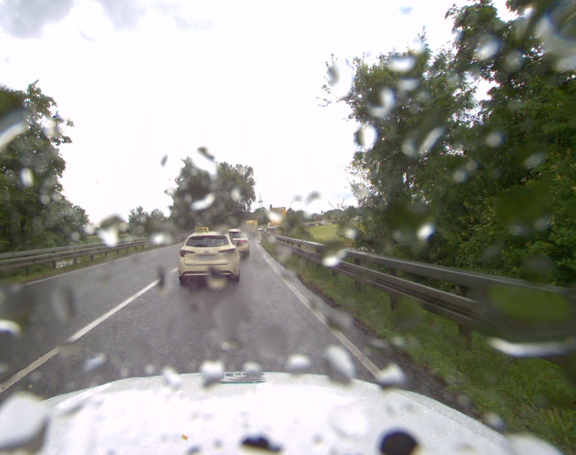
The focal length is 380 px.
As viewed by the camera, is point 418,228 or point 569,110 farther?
point 418,228

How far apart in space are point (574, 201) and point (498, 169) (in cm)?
253

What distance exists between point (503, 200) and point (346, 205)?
24.9 ft

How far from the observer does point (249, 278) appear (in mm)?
11604

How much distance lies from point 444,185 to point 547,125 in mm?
2203

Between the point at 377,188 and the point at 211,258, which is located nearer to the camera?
the point at 211,258

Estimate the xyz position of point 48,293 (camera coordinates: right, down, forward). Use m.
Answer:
(-6.06, 1.65, 8.76)

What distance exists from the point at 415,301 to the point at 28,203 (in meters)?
17.7

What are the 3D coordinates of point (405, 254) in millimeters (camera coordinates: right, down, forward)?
(3086, 735, 11099)

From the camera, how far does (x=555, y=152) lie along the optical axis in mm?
7655

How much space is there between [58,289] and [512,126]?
37.6ft

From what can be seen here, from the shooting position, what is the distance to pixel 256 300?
813 centimetres

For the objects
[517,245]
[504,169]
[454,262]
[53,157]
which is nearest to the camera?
[517,245]

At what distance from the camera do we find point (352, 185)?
14534 millimetres

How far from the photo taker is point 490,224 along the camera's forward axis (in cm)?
738

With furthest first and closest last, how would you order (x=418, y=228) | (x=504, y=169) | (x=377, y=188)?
(x=377, y=188) > (x=418, y=228) > (x=504, y=169)

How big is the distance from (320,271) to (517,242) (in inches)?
223

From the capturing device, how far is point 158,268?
14.5 metres

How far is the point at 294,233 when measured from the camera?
33218 mm

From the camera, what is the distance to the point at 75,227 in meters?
50.2

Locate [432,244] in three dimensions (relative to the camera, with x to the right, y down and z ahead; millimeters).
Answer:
(3816, 476, 11194)

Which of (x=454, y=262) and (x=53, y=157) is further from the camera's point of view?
(x=53, y=157)

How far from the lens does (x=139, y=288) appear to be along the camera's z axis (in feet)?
31.0
